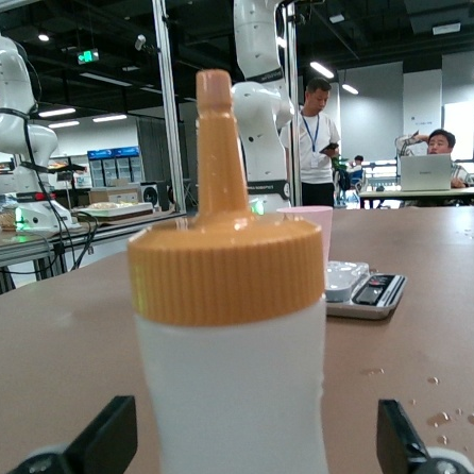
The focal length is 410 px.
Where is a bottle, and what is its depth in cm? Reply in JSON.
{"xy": [229, 287], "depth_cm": 8.9}
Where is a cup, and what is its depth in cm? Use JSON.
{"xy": [321, 215], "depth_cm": 52.3}
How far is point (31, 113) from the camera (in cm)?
150.1
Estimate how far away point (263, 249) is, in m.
0.090
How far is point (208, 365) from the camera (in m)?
0.094
